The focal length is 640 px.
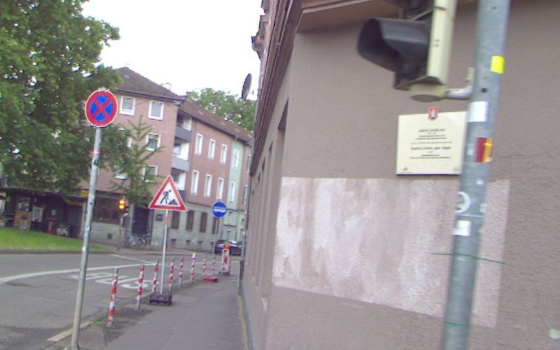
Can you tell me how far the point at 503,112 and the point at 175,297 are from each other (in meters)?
13.3

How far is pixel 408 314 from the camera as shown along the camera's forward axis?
4.55 meters

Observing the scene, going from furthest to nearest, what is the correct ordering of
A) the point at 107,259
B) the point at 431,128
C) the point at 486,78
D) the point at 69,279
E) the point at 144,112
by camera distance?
the point at 144,112 → the point at 107,259 → the point at 69,279 → the point at 431,128 → the point at 486,78

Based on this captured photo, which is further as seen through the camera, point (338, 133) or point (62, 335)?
point (62, 335)

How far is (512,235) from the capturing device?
4225mm

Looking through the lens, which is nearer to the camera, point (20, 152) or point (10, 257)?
point (10, 257)

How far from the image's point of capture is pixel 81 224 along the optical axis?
46318mm

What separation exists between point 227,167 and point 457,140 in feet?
215

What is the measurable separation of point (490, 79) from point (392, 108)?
215 centimetres

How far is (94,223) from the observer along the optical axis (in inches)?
2192

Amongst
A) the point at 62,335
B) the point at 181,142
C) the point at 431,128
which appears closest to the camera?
the point at 431,128

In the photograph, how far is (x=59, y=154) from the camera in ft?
111

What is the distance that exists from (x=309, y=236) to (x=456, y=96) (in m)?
2.49

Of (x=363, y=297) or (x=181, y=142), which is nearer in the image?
(x=363, y=297)

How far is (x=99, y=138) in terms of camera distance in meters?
37.4

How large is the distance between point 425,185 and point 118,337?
5384 millimetres

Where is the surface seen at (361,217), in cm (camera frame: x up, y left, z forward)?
(-32, -60, 491)

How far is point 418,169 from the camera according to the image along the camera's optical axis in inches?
184

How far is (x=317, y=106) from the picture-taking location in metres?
5.28

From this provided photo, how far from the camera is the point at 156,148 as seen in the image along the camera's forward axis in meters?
46.9

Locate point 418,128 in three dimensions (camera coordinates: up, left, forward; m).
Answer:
(0.30, -0.95, 4.69)

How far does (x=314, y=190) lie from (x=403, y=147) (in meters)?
0.79

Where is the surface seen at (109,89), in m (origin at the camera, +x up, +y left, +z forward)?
(0.95, 1.98, 7.38)
